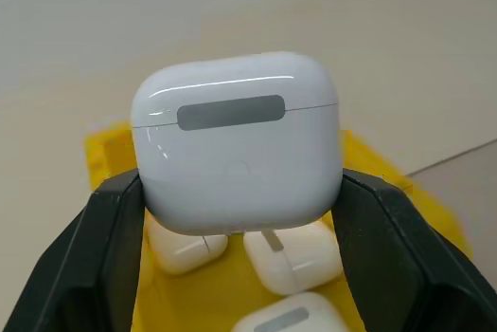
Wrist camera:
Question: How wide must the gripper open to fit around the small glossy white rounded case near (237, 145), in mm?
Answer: 48 millimeters.

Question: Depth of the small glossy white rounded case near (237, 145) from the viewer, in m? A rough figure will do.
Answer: 0.09 meters.

